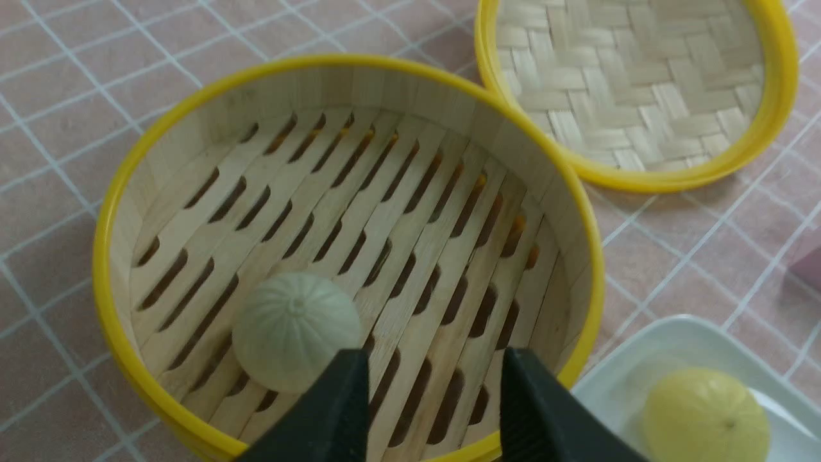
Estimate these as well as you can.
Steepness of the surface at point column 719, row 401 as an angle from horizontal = 18 degrees
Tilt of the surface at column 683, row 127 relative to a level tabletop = 14 degrees
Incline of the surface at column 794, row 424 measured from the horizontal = 14 degrees
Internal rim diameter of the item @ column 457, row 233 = 21.1 cm
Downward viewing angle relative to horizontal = 56 degrees
